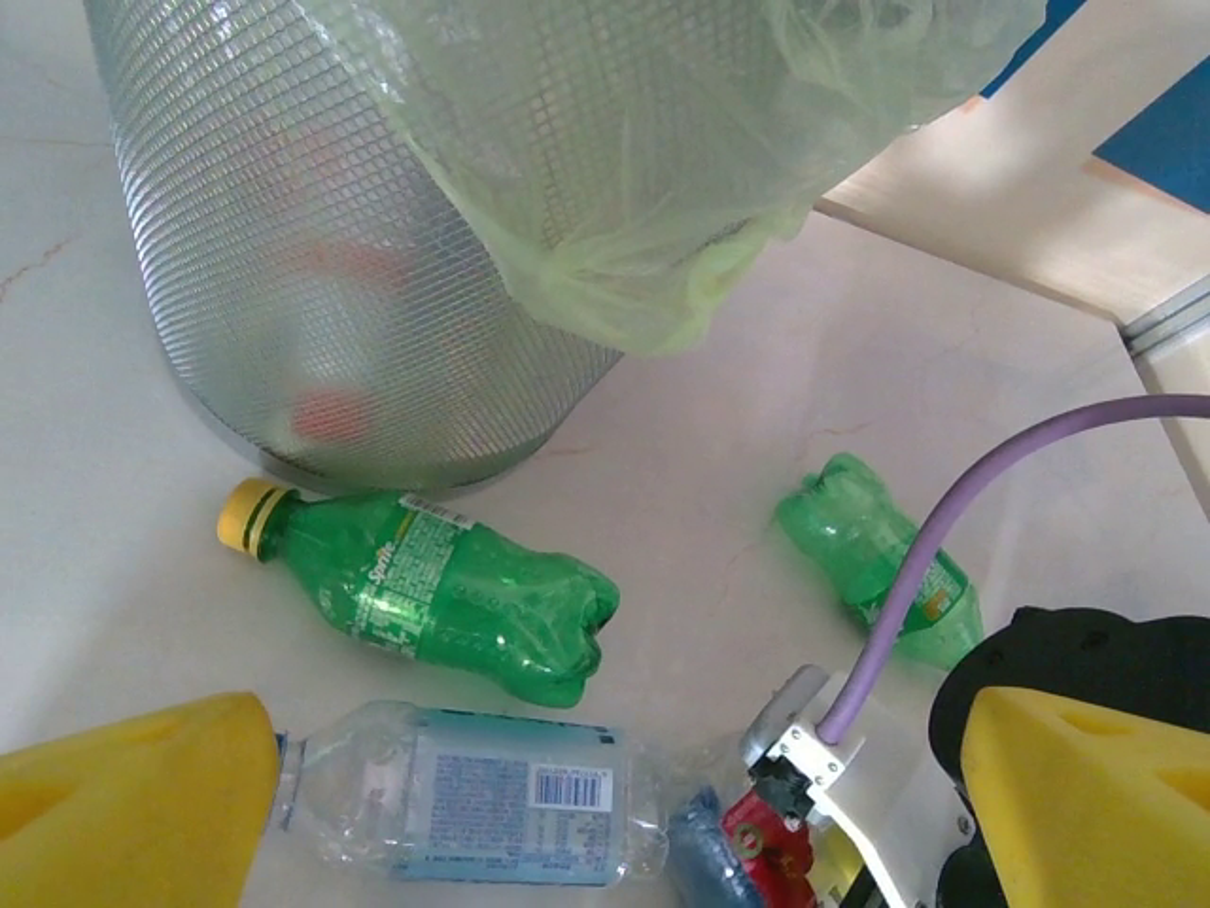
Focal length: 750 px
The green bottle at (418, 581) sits twenty-eight centimetres from the camera.
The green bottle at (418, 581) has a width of six centimetres.
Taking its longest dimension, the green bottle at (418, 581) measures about sixteen centimetres.
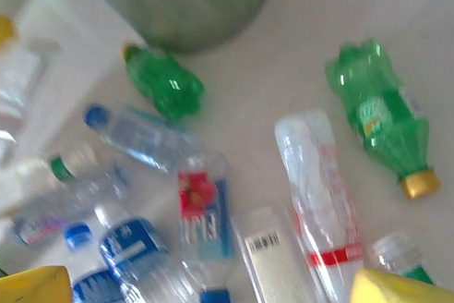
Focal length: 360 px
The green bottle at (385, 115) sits thirty-two centimetres from the camera.
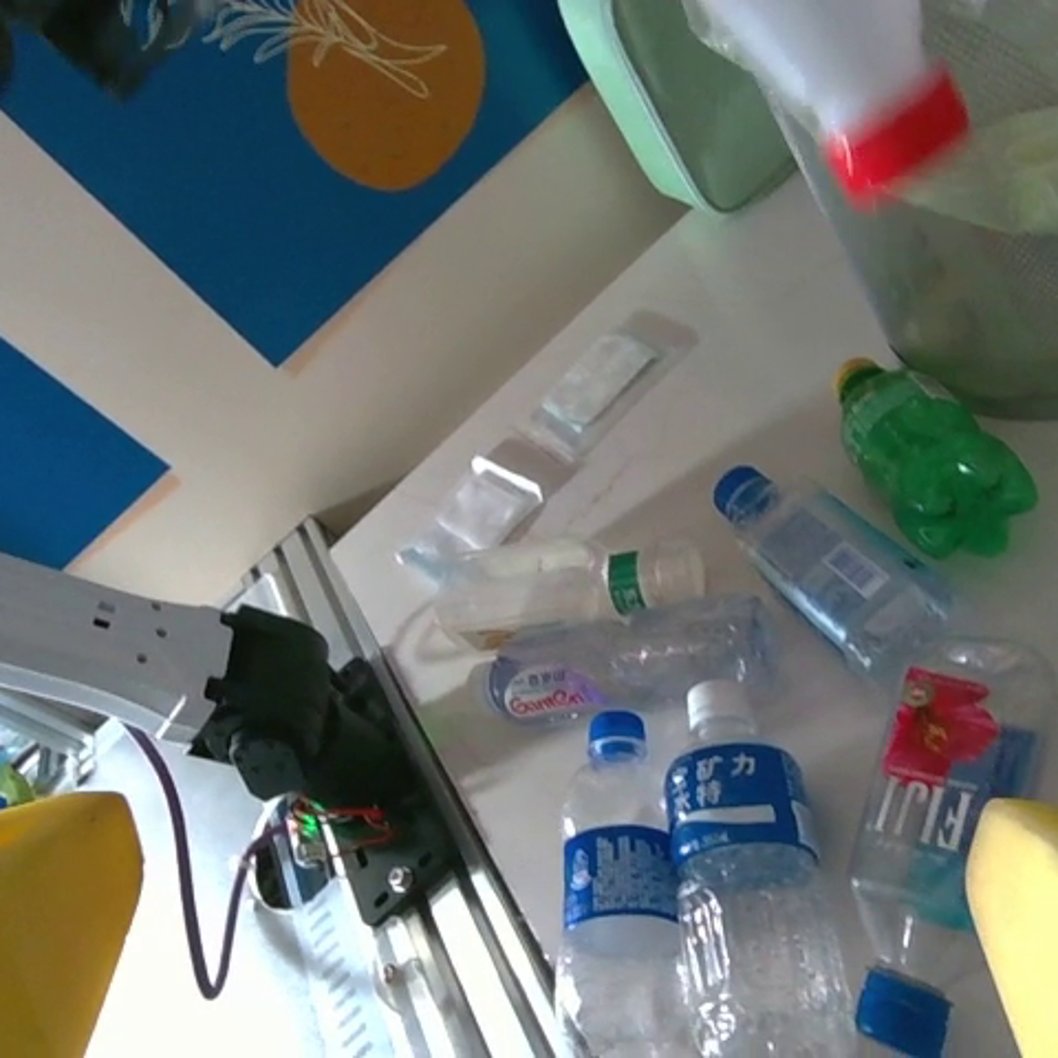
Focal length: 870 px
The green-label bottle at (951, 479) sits forty centimetres from the camera.
